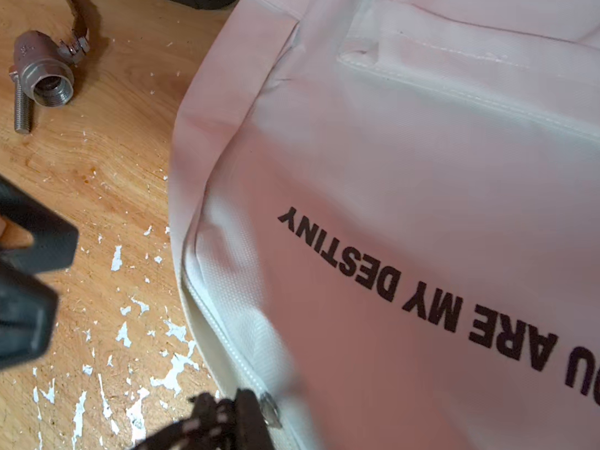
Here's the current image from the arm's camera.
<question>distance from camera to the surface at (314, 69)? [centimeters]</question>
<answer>23.5 cm.</answer>
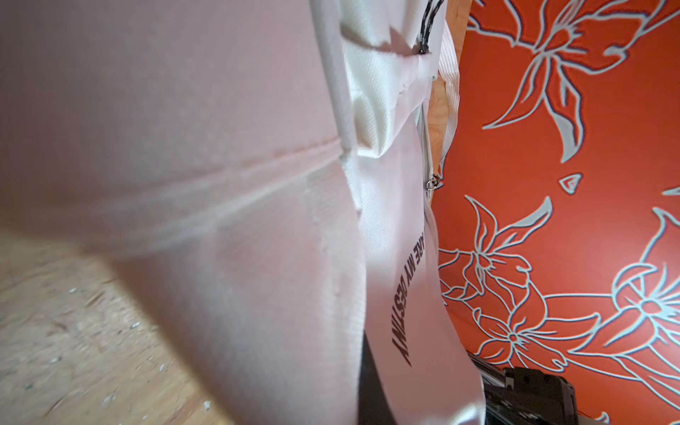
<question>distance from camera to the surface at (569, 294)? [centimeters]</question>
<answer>56.5 cm.</answer>
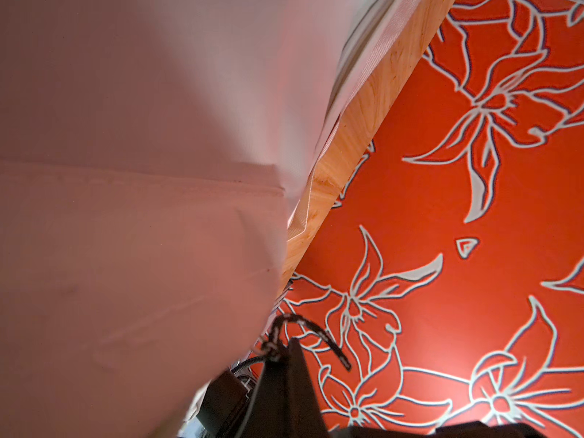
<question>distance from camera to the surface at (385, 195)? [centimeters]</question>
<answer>54.9 cm.</answer>
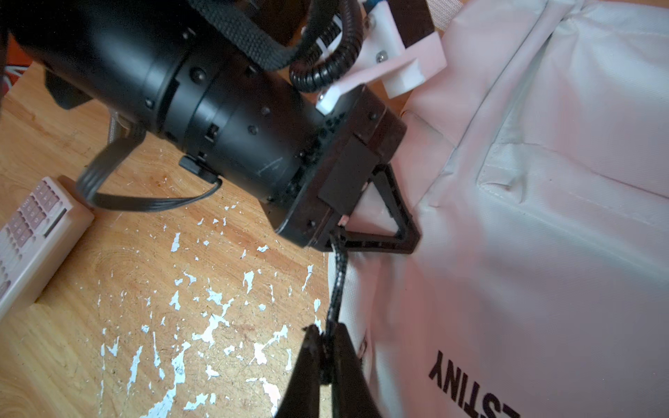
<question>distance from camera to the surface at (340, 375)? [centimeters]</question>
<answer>6.7 cm.</answer>
